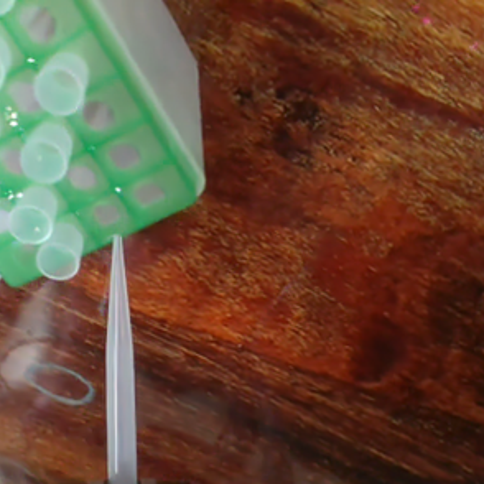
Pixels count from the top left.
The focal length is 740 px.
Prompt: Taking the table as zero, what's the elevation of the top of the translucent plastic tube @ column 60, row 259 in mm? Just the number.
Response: 150

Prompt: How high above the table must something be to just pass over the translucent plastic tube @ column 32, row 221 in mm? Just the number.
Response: 150

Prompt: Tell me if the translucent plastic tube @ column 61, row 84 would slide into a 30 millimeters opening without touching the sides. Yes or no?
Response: Yes

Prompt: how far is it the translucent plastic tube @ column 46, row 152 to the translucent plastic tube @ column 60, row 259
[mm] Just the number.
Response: 39

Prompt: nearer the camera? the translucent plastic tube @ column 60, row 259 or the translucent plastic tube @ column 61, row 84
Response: translucent plastic tube @ column 61, row 84

